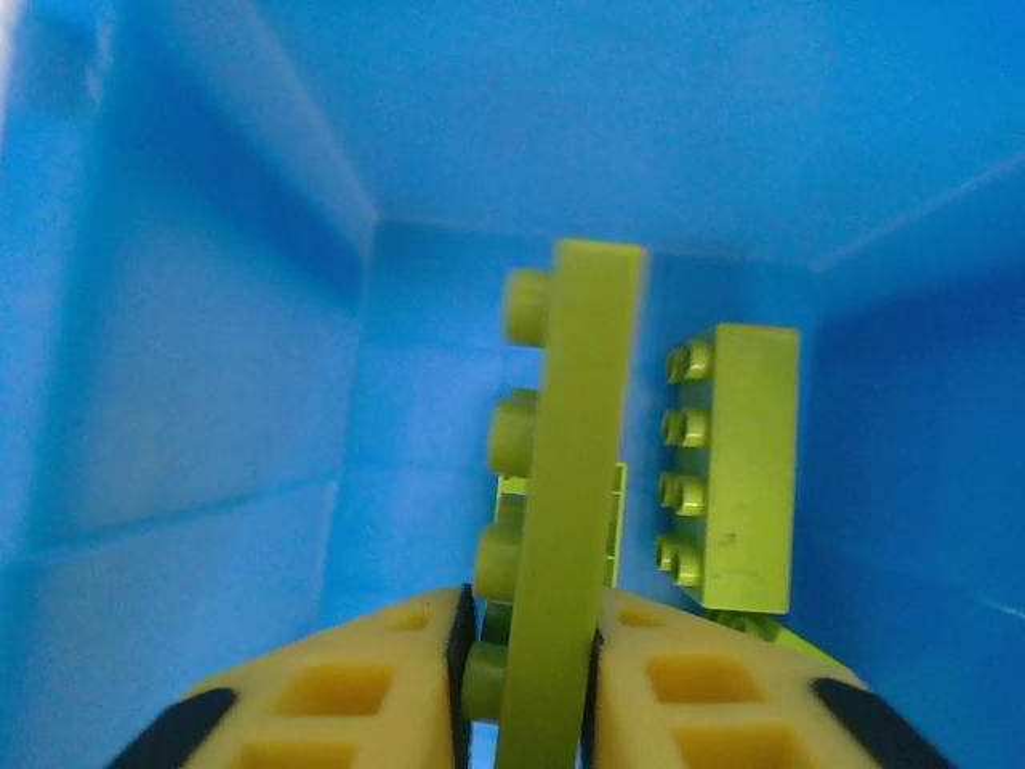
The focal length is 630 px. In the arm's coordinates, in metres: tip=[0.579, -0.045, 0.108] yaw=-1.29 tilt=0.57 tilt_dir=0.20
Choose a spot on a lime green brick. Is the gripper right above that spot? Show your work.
Lime green brick: pixel (577, 481)
Going straight down, the gripper lands at: (523, 618)
Gap right in the image ≈ 0.005 m
Gap up in the image ≈ 0.020 m
Image right, in the arm's axes = (cos(yaw), sin(yaw)) = (cos(-1.29), sin(-1.29)) = (0.277, -0.961)
Image up, in the arm's axes = (-sin(yaw), cos(yaw)) = (0.961, 0.277)
Move = gap right × image right + gap up × image up = 0.005 × (0.277, -0.961) + 0.020 × (0.961, 0.277) = (0.021, 0.001) m
Goal = tip + move = (0.579, -0.045) + (0.021, 0.001) = (0.600, -0.044) m
Length of the move = √(0.021² + 0.001²) = 0.021 m
Lined up (within 0.02 m)? 0.021 ≥ 0.02, so no
